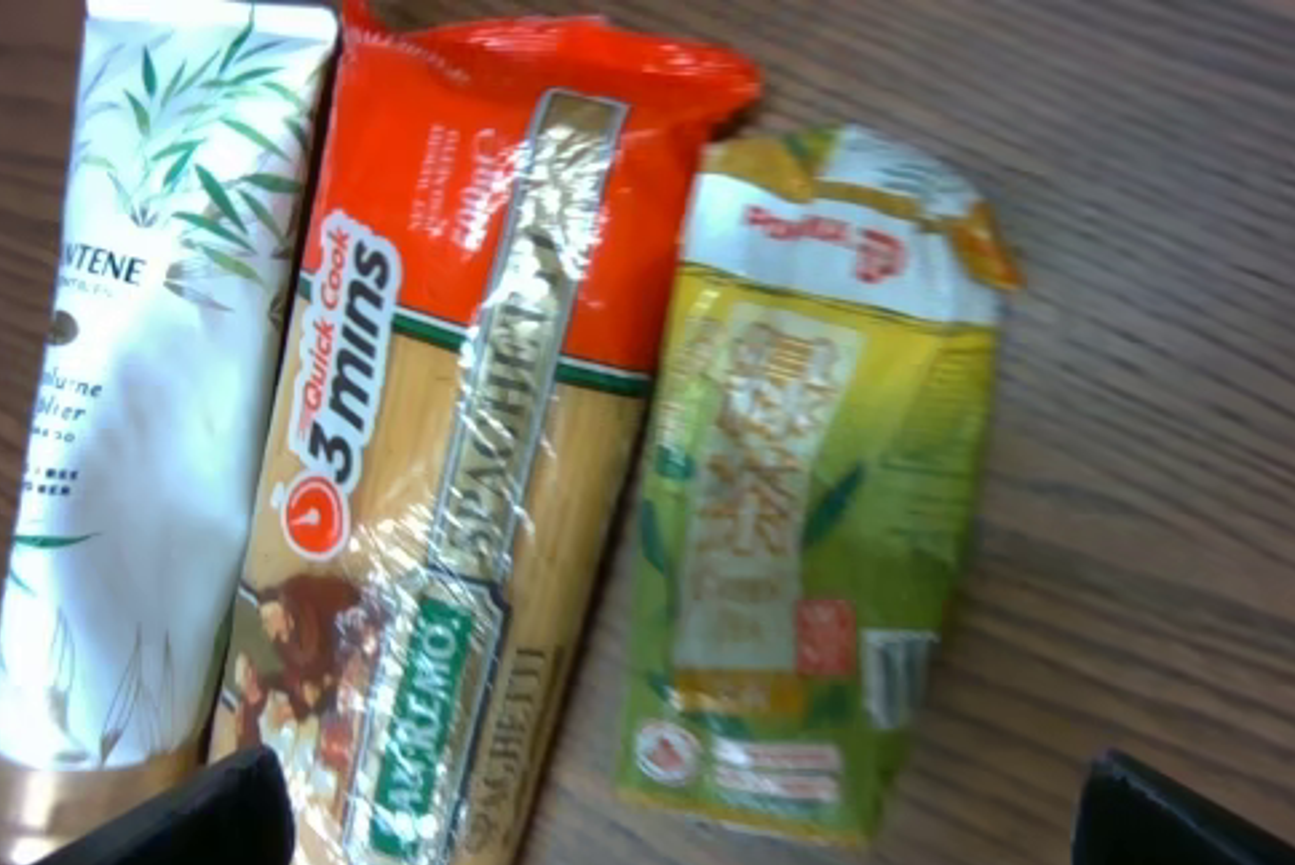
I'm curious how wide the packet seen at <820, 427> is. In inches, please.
2.6
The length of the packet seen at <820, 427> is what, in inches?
5.2
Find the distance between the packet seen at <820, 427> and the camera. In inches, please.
6.3
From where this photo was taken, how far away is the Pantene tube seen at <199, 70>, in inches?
7.4
